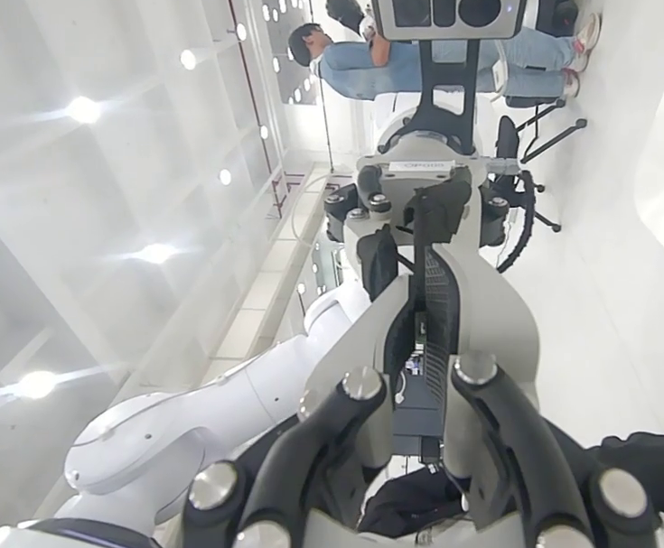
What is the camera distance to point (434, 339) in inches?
4.50

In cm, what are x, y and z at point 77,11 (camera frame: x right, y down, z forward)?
(-227.0, -246.2, 437.3)

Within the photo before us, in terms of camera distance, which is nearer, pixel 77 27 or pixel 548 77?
pixel 548 77

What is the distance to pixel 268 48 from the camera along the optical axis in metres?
6.578

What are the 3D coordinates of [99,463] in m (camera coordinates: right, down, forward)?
(-0.232, 0.199, 0.489)

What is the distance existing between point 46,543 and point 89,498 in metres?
0.079

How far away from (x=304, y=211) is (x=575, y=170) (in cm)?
528.1

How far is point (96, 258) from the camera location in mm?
4564

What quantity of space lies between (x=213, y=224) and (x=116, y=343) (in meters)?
1.936

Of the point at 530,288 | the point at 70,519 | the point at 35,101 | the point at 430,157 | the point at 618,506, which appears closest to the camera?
the point at 618,506

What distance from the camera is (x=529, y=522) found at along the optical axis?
0.057 metres

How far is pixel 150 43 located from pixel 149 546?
5673mm

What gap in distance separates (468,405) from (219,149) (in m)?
6.373

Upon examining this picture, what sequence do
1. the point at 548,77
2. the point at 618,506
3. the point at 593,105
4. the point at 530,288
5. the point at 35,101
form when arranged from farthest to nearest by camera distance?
the point at 35,101 → the point at 530,288 → the point at 548,77 → the point at 593,105 → the point at 618,506

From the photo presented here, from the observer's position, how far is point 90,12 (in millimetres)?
4484

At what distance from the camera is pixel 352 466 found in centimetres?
8.5

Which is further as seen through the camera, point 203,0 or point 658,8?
point 203,0

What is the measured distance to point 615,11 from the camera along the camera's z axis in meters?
1.607

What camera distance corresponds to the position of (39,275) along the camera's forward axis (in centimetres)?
412.7

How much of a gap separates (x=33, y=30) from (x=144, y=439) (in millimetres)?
4783

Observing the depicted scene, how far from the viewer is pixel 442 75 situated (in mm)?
224

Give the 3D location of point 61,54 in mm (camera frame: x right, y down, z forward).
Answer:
(-2332, -1990, 4266)

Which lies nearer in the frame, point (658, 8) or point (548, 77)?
point (658, 8)
